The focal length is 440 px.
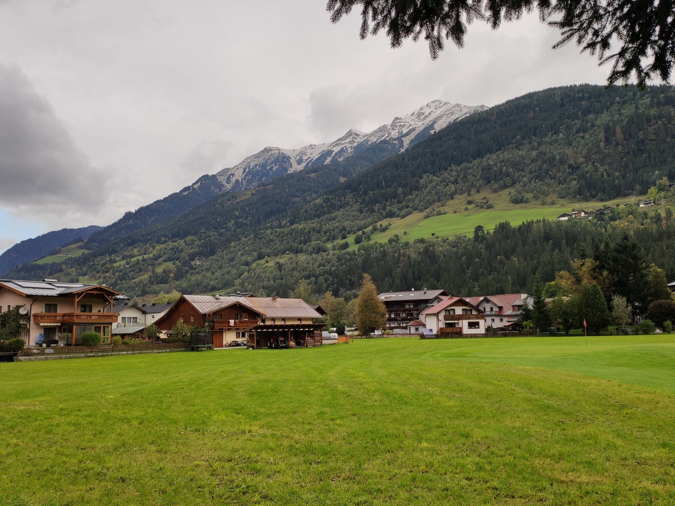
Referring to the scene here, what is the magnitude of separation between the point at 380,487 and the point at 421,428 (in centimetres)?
415

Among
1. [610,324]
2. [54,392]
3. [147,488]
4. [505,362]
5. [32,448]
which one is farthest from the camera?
[610,324]

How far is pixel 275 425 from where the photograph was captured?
1197 centimetres

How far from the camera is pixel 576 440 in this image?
33.7 feet

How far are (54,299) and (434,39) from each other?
58.5 m

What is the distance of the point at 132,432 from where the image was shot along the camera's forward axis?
1129cm

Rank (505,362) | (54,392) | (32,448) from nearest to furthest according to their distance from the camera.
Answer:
(32,448), (54,392), (505,362)

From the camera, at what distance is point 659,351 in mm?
26965

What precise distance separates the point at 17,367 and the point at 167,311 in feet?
150

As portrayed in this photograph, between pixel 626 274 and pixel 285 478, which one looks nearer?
pixel 285 478

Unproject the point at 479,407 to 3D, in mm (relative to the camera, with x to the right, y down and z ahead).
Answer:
(4536, 4931, 13912)

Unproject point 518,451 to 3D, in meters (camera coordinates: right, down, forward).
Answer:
(3.95, 4.32, 9.44)

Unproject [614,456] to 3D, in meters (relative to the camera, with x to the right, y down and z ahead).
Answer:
(5.87, 4.32, 9.12)

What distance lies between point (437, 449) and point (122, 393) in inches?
514

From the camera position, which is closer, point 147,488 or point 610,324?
point 147,488

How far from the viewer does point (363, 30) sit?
7283 millimetres

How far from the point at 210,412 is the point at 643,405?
1367cm

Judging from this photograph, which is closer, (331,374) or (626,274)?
(331,374)

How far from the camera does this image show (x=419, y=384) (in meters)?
18.9

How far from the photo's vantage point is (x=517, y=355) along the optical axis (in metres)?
32.8

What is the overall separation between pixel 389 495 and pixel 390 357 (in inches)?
1129

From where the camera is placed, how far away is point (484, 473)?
8.19 meters

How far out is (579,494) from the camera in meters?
7.27
